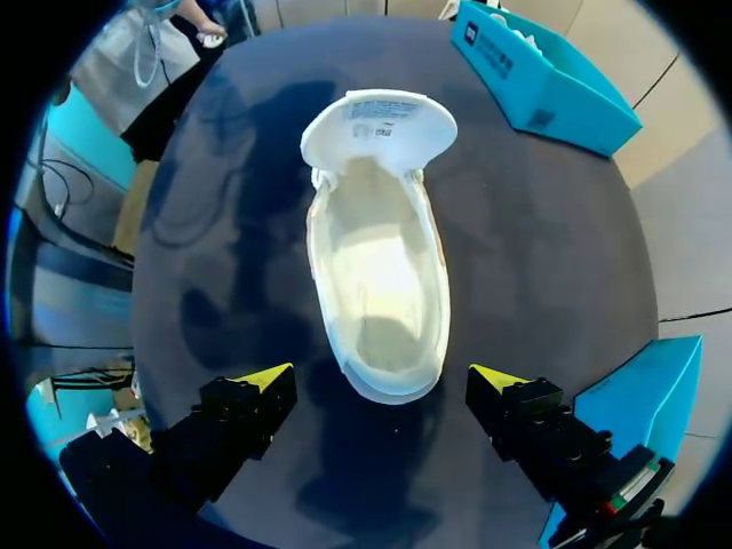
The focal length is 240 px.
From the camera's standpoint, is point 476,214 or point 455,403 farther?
point 476,214

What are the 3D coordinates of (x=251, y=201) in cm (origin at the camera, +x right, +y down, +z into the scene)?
(-16.2, -9.8, 25.5)

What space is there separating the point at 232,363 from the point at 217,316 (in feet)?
0.186

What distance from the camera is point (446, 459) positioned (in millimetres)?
208

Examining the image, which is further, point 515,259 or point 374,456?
point 515,259

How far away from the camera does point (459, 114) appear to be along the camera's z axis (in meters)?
0.287

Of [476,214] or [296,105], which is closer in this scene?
[476,214]

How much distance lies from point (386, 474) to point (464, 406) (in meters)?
0.117

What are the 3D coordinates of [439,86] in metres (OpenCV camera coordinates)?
(0.098, -0.331, 0.301)

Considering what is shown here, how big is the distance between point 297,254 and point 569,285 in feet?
1.097

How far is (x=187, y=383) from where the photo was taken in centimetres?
21.2

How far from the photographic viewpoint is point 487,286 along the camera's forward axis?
0.242 m

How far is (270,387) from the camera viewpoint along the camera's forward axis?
7.9cm

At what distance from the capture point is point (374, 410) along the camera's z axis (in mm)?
218

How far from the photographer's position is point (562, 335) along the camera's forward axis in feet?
0.767

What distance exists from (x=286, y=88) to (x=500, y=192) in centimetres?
39.2

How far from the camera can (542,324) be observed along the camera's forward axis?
23.6cm

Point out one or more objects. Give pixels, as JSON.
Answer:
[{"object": "shoe", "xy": [378, 276]}, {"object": "teal box", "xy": [538, 69]}]
